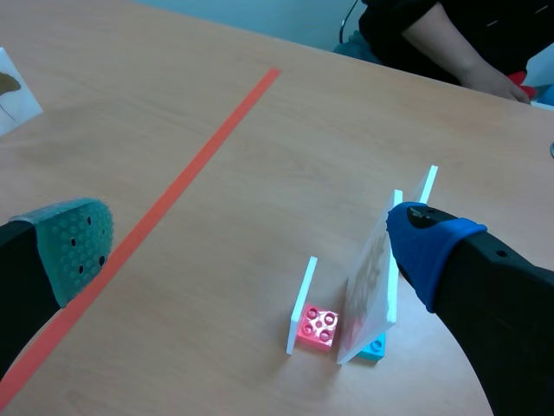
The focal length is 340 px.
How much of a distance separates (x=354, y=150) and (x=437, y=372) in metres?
0.285

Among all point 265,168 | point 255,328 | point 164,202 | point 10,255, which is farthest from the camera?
point 265,168

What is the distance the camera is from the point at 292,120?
0.503 metres

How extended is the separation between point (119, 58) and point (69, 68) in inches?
3.28

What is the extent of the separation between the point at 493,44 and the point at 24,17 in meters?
0.954

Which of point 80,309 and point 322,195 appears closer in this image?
point 80,309

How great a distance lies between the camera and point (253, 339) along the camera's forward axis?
320mm

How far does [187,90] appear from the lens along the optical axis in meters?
0.540

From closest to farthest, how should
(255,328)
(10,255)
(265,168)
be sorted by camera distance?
(10,255) → (255,328) → (265,168)

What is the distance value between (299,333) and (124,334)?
165mm

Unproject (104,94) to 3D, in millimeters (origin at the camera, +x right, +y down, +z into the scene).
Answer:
(-282, -178, 531)

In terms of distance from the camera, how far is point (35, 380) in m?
0.292

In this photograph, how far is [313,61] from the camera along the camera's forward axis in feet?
1.970

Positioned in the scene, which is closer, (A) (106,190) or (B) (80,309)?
(B) (80,309)

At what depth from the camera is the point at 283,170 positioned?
44.6 cm

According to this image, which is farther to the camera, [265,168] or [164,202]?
[265,168]

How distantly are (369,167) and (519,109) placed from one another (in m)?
0.297

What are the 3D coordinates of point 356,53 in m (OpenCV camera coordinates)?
(0.185, -0.383, 0.843)

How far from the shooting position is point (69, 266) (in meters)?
0.090

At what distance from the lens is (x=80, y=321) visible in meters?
0.324

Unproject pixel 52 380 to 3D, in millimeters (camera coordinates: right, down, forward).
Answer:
(-202, 153, 293)

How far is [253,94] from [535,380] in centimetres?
52.8

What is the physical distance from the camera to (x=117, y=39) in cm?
63.0
